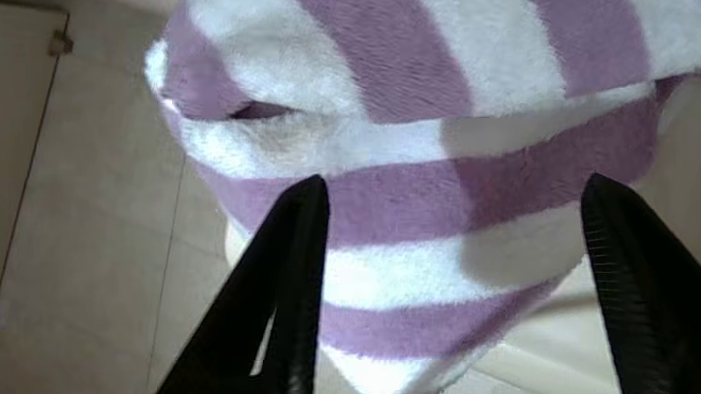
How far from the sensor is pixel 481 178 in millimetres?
185

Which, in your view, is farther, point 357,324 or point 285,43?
point 357,324

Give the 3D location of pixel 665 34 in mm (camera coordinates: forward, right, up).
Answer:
(162, 85, 44)

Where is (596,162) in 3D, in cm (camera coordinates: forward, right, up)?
(18.9, 7.7, 1.1)

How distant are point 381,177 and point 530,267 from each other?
2.21 inches

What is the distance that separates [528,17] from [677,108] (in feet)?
0.356

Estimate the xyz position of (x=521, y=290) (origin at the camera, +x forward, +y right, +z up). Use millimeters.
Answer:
(196, 56, -31)

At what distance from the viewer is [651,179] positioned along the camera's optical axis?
0.759ft

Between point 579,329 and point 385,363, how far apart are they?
0.084m

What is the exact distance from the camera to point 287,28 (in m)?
0.149

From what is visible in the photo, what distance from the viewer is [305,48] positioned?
0.146 m

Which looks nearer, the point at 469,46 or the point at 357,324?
the point at 469,46

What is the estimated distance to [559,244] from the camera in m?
0.192

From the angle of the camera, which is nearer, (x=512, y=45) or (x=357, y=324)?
(x=512, y=45)

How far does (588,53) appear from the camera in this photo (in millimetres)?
156

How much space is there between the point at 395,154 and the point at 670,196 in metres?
0.117

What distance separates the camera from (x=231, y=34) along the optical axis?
15.1cm

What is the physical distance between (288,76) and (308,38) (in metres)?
0.010

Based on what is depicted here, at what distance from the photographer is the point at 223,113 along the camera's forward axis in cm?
15.2

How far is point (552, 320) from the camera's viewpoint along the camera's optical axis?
24.2 cm
